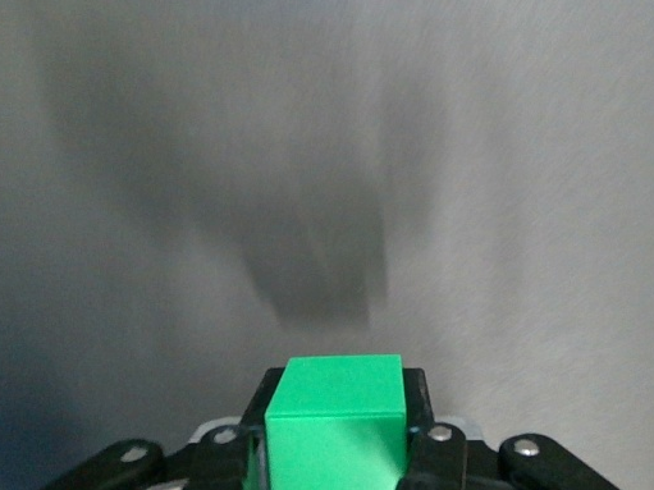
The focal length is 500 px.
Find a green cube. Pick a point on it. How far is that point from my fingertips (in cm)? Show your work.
Where the fingertips would meet: pixel (346, 418), depth ≈ 16.4 cm
Green cube: pixel (335, 413), depth ≈ 11.8 cm
Forward = object depth - fingertip depth = 11.8 - 16.4 = -4.6 cm
Right of the fingertips ≈ 0.0 cm
Down from the fingertips ≈ -1.8 cm
Distance = sqrt(forward^2 + right^2 + down^2) = sqrt((-4.6)^2 + 0.0^2 + (-1.8)^2) = 4.9 cm
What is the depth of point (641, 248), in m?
0.186
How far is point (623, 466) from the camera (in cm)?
21.1
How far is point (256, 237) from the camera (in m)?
0.190
